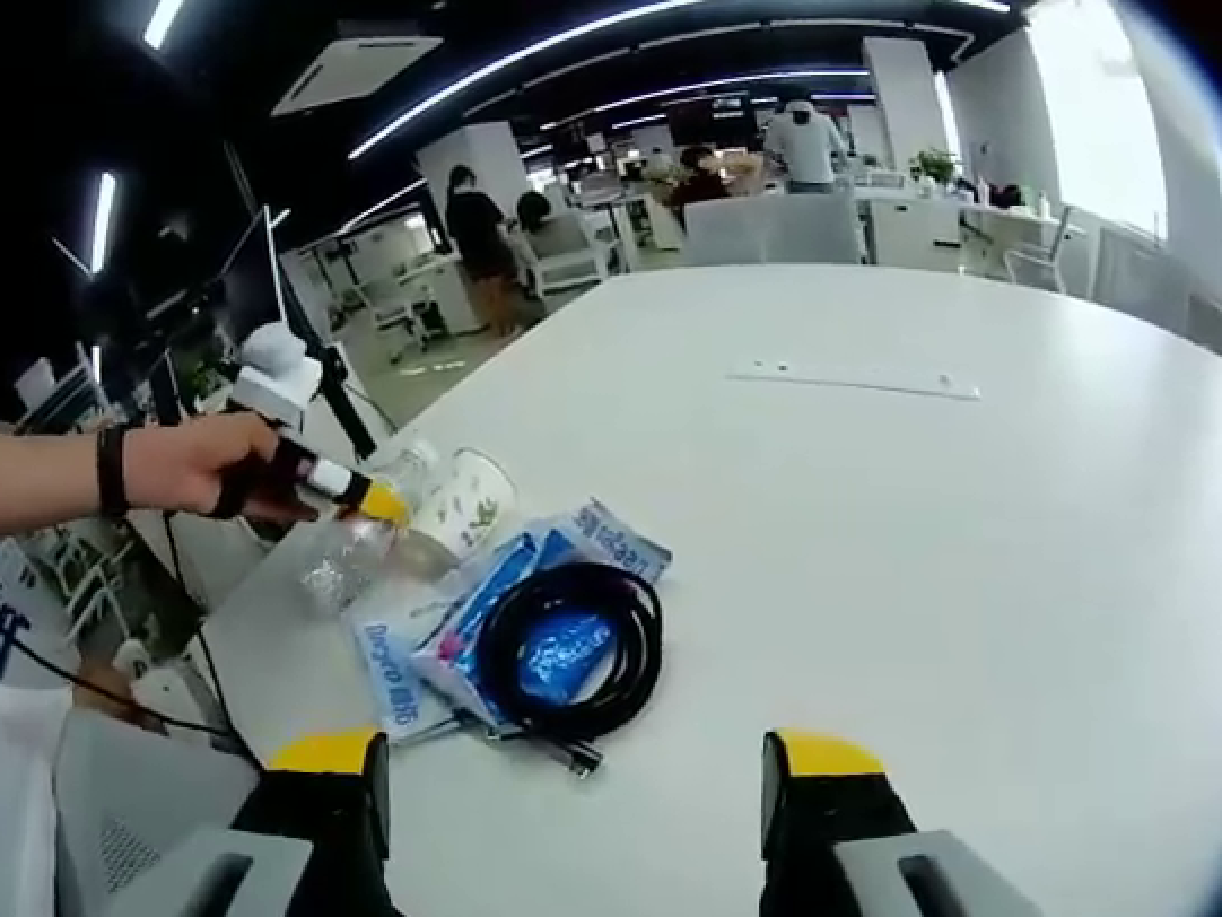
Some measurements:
**Question:** width of the paper cup at (x=457, y=516)?
1: 5.4 cm
2: 2.7 cm
**Answer:** 1: 5.4 cm

**Question:** the depth at the paper cup at (x=457, y=516)?
1: 16.6 cm
2: 36.0 cm
**Answer:** 2: 36.0 cm

**Question:** how big is the paper cup at (x=457, y=516) lengthwise
1: 18.5 cm
2: 8.2 cm
3: 12.3 cm
4: 27.9 cm
**Answer:** 2: 8.2 cm

